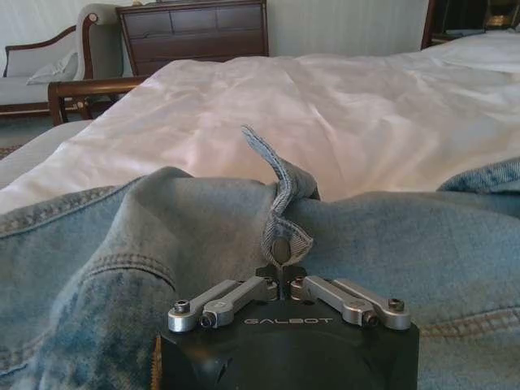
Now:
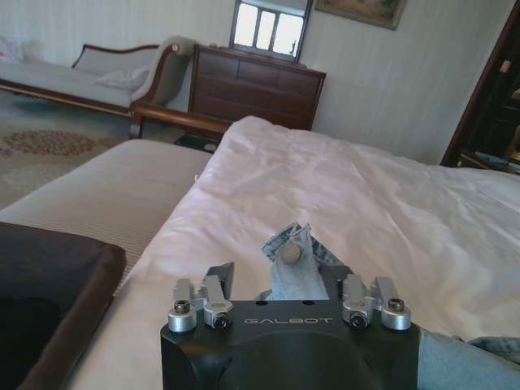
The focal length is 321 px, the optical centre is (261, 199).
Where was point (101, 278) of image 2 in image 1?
out of view
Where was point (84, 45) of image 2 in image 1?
[7, 48]
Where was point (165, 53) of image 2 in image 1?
[85, 27]
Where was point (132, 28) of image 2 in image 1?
[47, 12]
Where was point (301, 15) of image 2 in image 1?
out of view
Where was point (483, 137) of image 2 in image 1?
[458, 17]
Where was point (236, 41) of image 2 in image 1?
out of view
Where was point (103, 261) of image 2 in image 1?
out of view
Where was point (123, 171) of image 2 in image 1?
[37, 159]
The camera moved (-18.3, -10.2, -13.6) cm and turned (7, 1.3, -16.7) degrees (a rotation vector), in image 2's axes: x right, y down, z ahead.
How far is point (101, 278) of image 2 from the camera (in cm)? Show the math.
Match in image 1: out of view, so can't triangulate
Estimated depth: about 34.9 cm
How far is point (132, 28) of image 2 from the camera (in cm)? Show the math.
Match in image 1: (47, 12)
Lens distortion: small
Without the rotation = (47, 12) rotated by (-7, -1.3, 16.7) degrees = (106, 9)
Shift in x = 106 - 132 = -26 px
Pixels from centre = 106 - 261 = -155 px
Depth = (focal length * move right - pixels from centre * move ahead) / shift = (321 * (-18.3) - (-155) * (-13.6)) / (-26) = (-5874.3 - 2108) / (-26) = -7982.3 / (-26) = 307.0 cm
